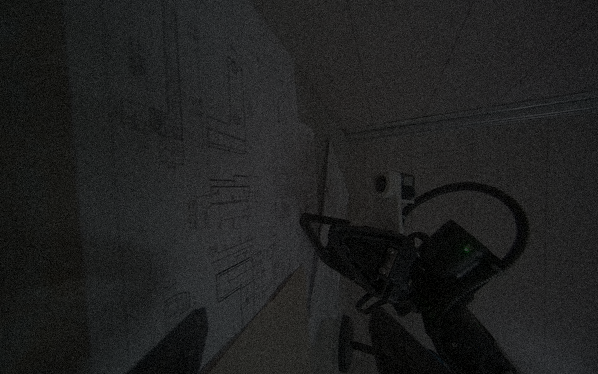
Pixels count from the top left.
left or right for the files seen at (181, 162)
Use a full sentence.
For alignment with the files seen at (181, 162), the direction of travel is left.
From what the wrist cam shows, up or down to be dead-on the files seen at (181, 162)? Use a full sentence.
In the camera picture, the vertical way to aim at the files seen at (181, 162) is up.
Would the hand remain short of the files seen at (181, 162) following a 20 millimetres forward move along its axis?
Yes
